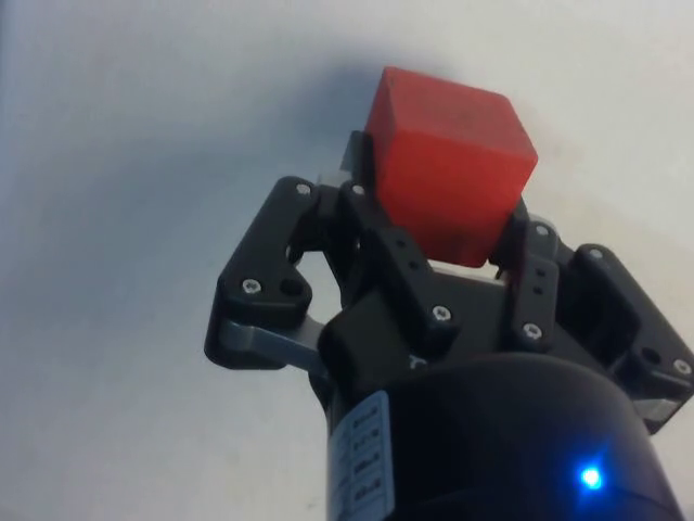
Input: The cube and pixel (287, 448): which one is nearer to the camera? Answer in a sentence.
Output: The cube is closer.
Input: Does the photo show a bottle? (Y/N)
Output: N.
Input: Distance of pixel (240, 74) from the lens? A rough figure will do. Tell me briefly.
Output: Around 28 cm.
